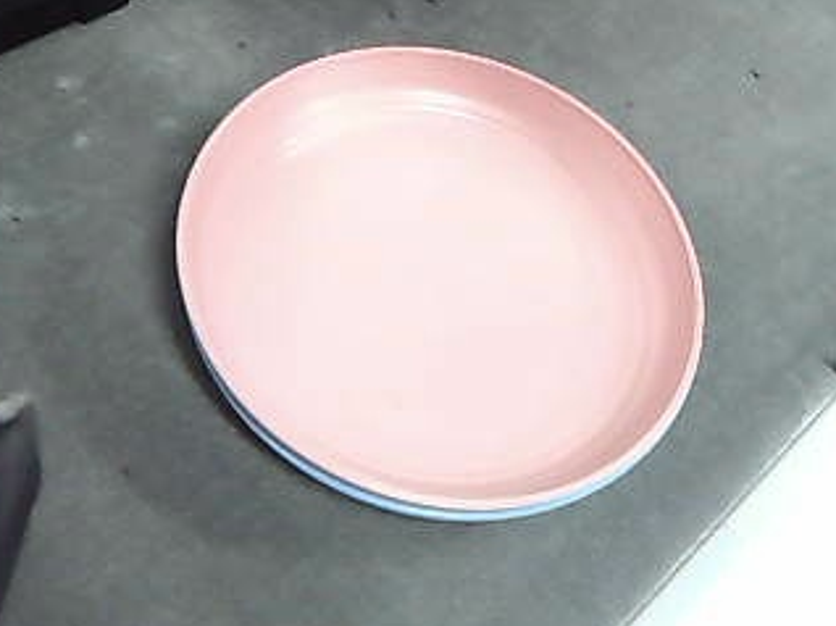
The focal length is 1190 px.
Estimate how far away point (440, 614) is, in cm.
40.0
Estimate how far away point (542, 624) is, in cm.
40.5
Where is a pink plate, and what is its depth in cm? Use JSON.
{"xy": [440, 274], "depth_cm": 47.7}
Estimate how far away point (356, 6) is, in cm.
56.8
